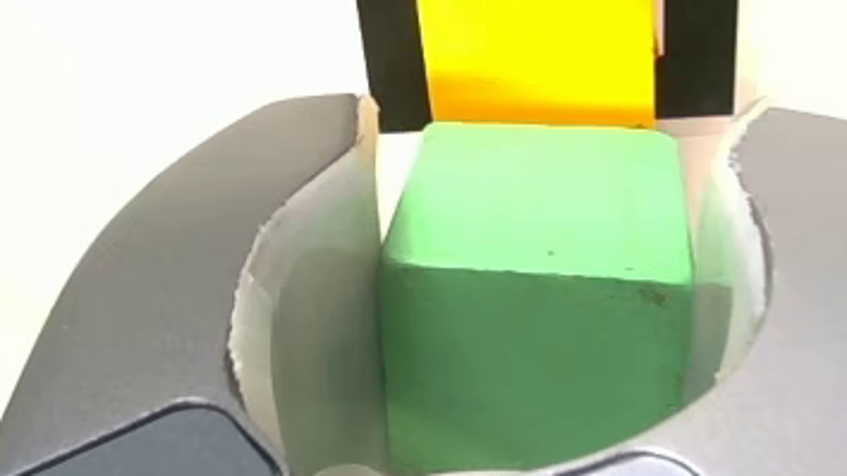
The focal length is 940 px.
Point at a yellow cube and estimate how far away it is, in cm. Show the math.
Location: (532, 1)
Edge pixels: (420, 20), (652, 15)
Size in the image = sqrt((652 - 420)**2 + (20 - 15)**2) = 232 px
Real size ~ 4.0 cm
Depth = focal length * real size / size in the image = 940 * 4.0 / 232 = 16.2 cm
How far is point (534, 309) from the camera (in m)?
0.111
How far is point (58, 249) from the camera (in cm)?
30.9
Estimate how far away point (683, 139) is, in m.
0.254
